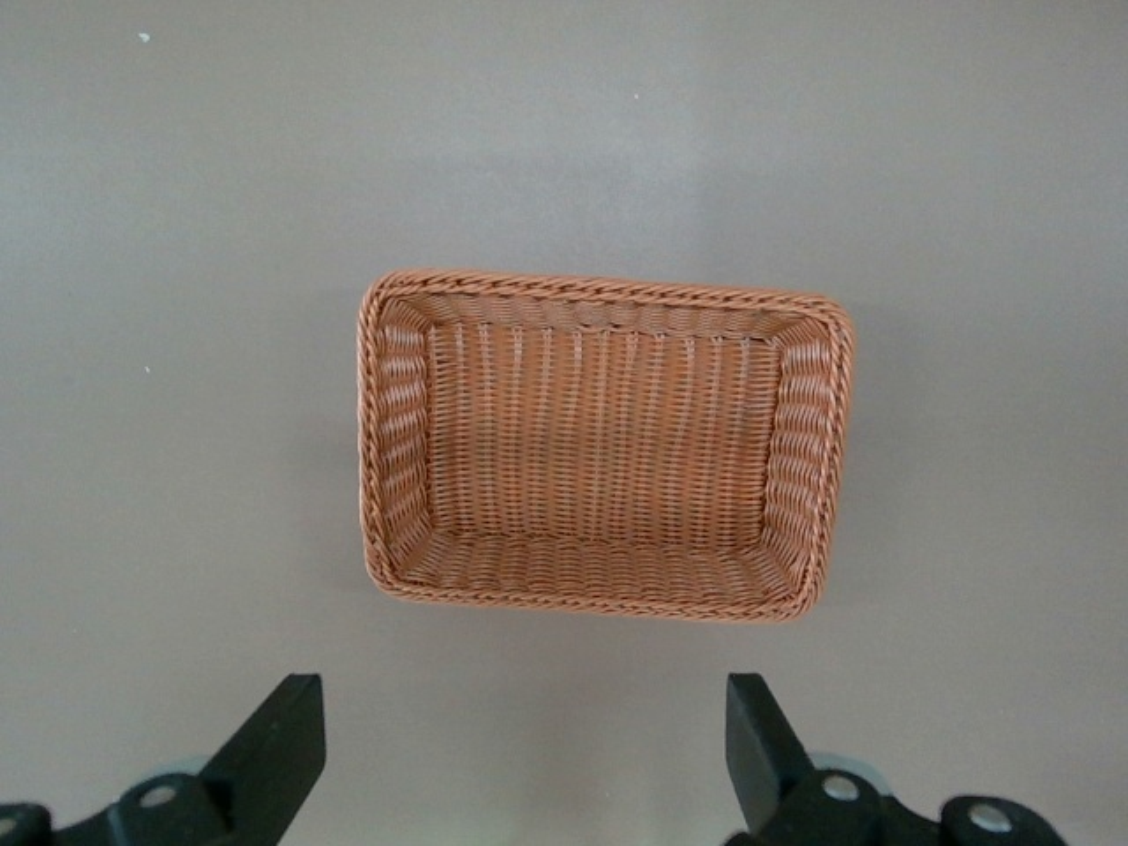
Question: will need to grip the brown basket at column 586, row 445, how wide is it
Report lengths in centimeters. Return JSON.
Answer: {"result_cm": 24.0}

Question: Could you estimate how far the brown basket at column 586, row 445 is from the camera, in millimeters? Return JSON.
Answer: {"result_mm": 542}

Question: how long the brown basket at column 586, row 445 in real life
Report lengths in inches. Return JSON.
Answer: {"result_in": 13.4}

